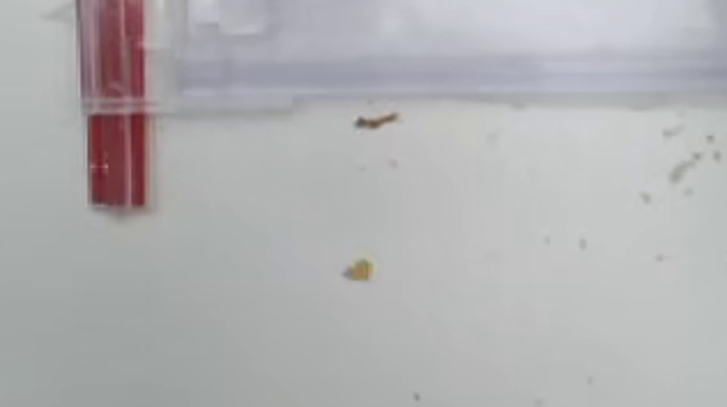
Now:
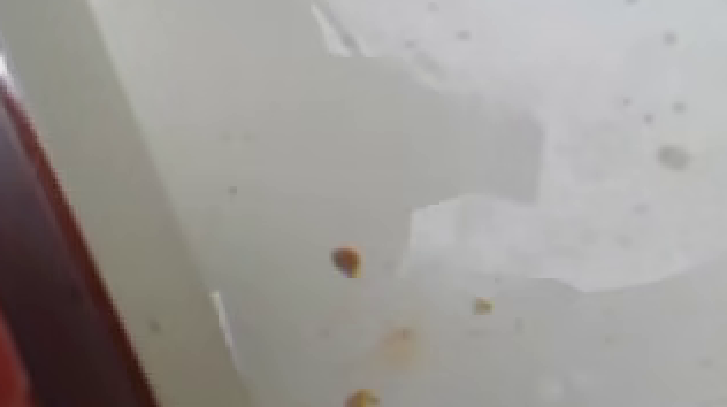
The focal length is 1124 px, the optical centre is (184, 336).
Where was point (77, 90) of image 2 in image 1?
out of view
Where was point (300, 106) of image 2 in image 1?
out of view
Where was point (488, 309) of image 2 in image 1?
out of view
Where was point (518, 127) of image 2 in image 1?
out of view
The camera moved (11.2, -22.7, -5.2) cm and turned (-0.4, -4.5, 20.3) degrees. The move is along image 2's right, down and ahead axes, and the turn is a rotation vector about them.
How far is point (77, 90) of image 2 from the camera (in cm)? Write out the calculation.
Match in image 1: out of view, so can't triangulate
Depth by eye ≈ 15.0 cm
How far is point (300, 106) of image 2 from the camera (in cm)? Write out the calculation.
Match in image 1: out of view, so can't triangulate
Depth by eye ≈ 15.1 cm
